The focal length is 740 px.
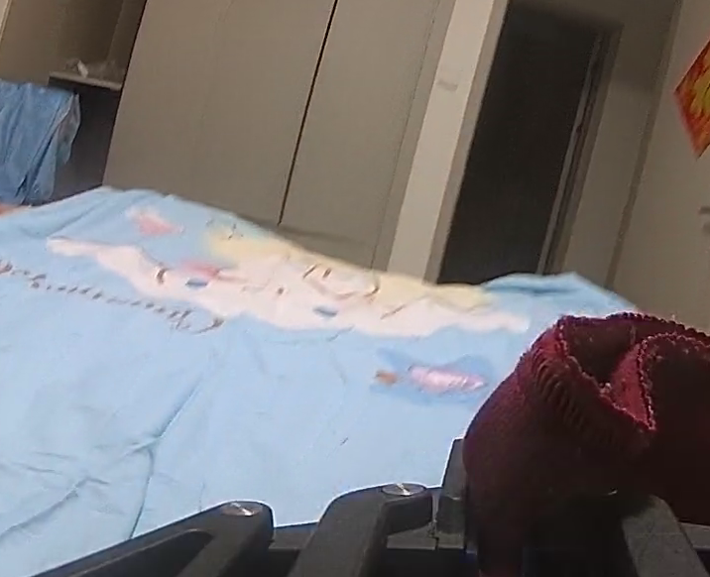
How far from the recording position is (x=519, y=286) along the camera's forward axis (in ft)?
6.10

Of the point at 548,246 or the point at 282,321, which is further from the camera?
the point at 548,246

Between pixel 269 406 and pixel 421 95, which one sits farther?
pixel 421 95

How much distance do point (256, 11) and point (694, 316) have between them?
217.4 cm

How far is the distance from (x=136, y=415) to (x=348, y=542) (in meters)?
0.64

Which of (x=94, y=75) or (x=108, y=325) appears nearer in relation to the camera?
(x=108, y=325)

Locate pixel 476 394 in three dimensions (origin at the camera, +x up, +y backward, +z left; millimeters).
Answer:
(-147, -1014, -167)

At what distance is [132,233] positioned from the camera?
62.47 inches

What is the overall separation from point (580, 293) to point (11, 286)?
128.4cm

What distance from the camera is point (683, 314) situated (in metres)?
2.53

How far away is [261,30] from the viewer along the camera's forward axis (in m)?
3.02

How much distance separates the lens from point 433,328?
1.37 m

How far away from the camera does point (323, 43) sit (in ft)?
9.92

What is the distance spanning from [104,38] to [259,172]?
1.30 meters

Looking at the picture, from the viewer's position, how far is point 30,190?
2611 mm

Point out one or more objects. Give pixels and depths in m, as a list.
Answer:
- light blue quilt [114,348]: 0.892 m

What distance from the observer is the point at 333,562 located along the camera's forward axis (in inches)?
3.42

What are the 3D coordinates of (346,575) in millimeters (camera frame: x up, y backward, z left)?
(-33, -83, 2)
